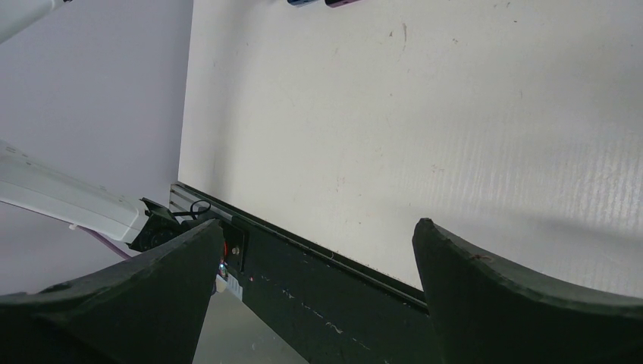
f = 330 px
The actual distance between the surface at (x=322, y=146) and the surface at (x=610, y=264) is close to 27.9 cm.
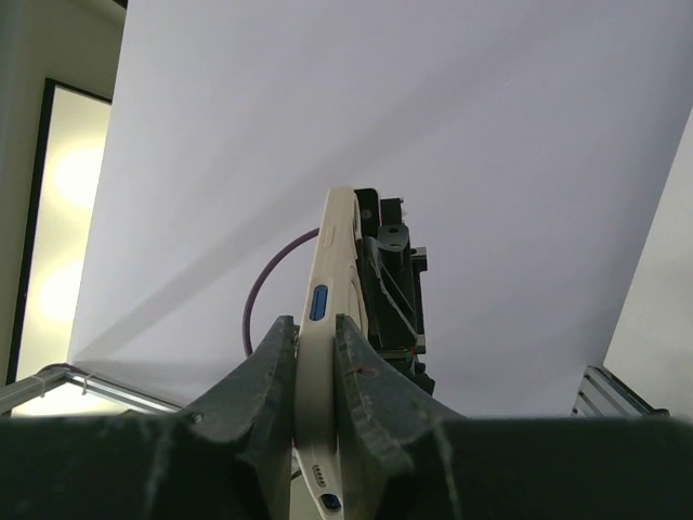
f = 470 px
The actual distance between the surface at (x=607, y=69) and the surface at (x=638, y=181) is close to 17.3 cm.
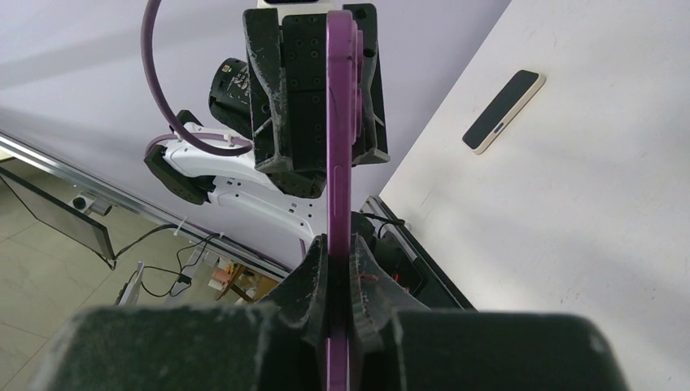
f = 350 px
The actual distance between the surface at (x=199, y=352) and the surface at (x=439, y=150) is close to 71.4 cm.
